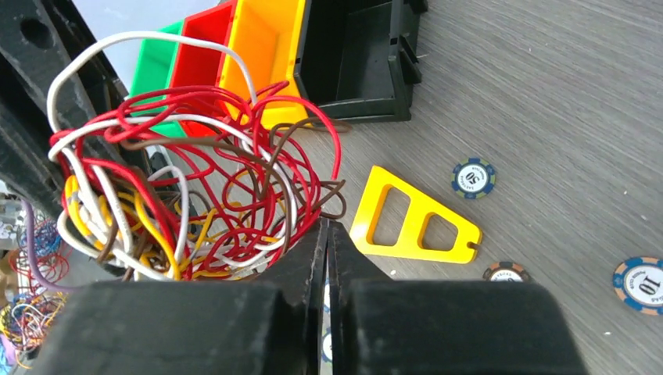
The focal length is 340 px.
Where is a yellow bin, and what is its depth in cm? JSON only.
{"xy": [266, 31], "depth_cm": 48.5}
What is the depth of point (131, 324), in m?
0.032
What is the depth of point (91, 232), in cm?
11.2
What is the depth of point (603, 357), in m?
0.030
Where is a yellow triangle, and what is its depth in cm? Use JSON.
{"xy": [408, 249], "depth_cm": 32.5}
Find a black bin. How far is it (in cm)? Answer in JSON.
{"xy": [357, 74], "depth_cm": 41.7}
